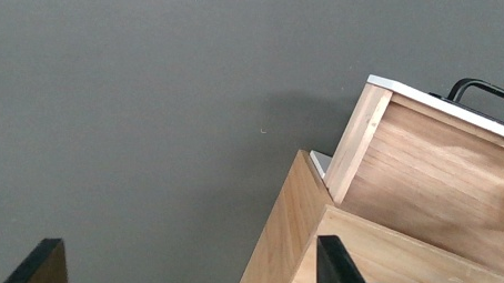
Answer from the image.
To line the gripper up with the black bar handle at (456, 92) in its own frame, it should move 250 mm to the right and 48 mm up.
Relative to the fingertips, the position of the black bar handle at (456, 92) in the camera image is higher.
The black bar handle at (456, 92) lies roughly 375 mm from the fingertips.
